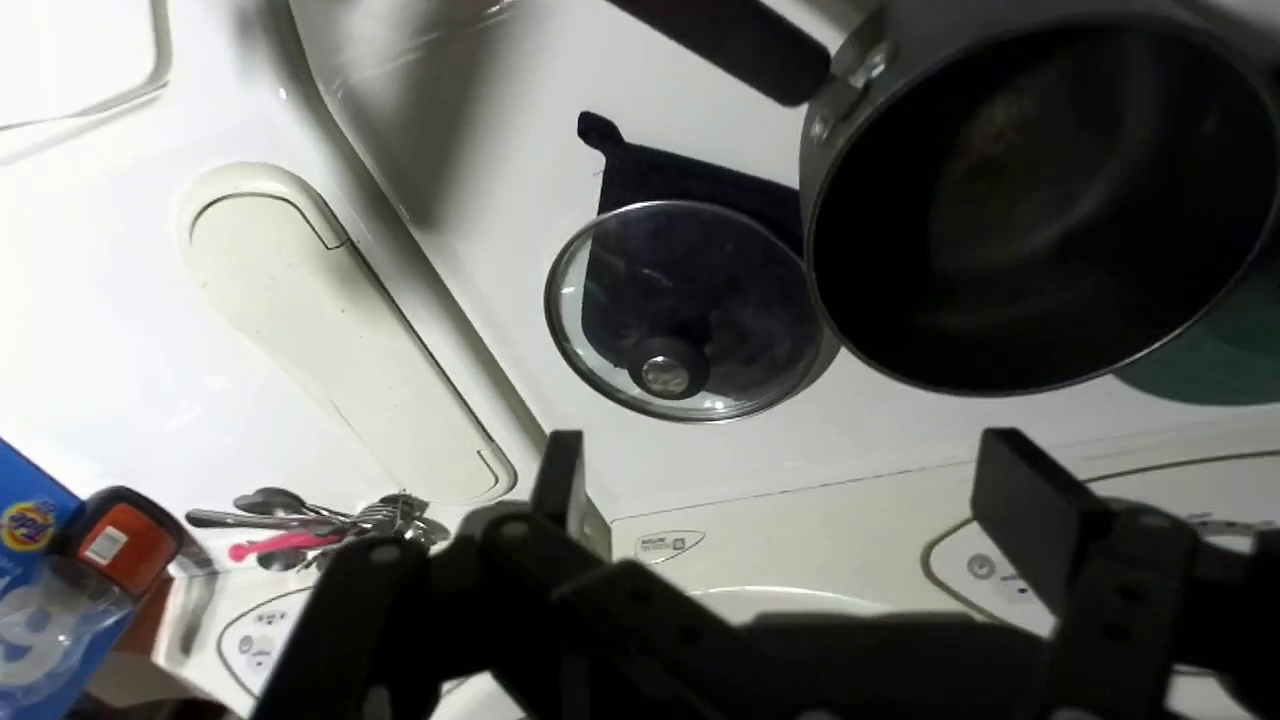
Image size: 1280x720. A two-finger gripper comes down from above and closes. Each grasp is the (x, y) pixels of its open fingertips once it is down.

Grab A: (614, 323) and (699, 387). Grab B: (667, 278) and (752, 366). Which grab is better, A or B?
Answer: A

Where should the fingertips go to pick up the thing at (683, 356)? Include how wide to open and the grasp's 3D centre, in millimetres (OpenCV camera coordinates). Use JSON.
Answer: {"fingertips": [[616, 339], [726, 354]], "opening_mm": 72, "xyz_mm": [17, -11, 478]}

